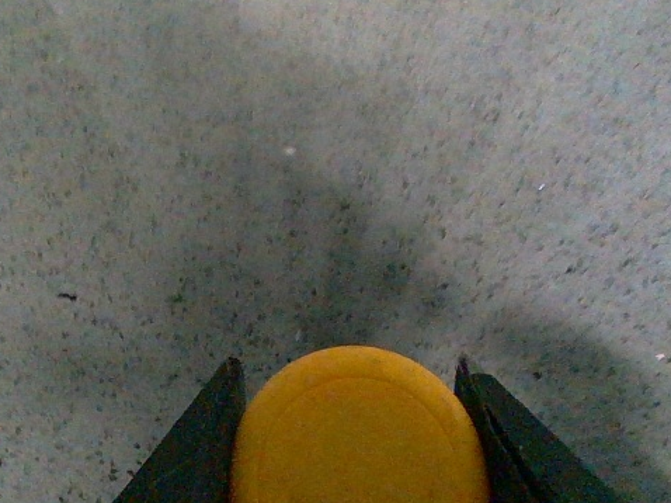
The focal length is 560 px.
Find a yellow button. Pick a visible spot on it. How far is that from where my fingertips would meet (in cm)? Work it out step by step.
Where the fingertips would meet: pixel (343, 376), depth ≈ 10.2 cm
Yellow button: pixel (361, 482), depth ≈ 7.7 cm
Forward = object depth − fingertip depth = 7.7 − 10.2 = -2.5 cm
Right of the fingertips ≈ 0.0 cm
Down from the fingertips ≈ 1.0 cm
Distance = √(forward² + right² + down²) = √((-2.5)² + 0.0² + 1.0²) = 2.7 cm
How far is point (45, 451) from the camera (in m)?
0.160
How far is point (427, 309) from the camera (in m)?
0.182
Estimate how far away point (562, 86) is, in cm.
22.7
